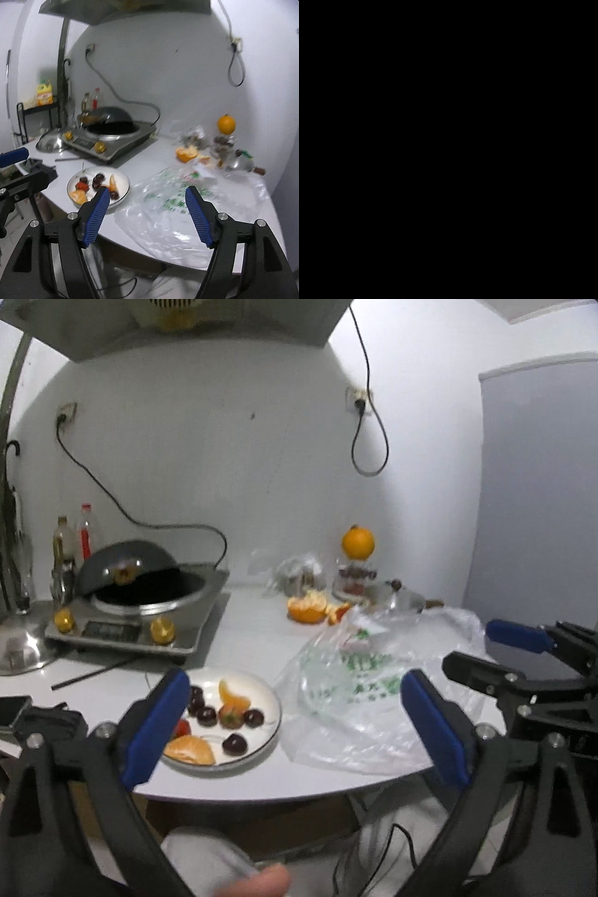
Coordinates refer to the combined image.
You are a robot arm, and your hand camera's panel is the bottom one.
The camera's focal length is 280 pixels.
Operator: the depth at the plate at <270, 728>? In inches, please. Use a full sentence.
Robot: The z-distance from the camera to the plate at <270, 728> is 12.9 inches.
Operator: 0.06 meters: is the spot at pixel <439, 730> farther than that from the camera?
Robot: Yes
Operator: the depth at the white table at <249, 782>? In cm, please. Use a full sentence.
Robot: The camera sees the white table at <249, 782> at a depth of 26.2 centimeters.
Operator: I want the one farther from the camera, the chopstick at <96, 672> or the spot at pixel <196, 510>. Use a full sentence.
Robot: For the chopstick at <96, 672> versus the spot at pixel <196, 510>, the deeper object is the spot at pixel <196, 510>.
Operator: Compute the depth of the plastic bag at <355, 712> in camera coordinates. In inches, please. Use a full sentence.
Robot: The distance between the lens and the plastic bag at <355, 712> is 15.1 inches.
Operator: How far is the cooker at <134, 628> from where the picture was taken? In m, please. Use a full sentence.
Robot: From the viewpoint of this photo, the cooker at <134, 628> is 0.419 meters away.
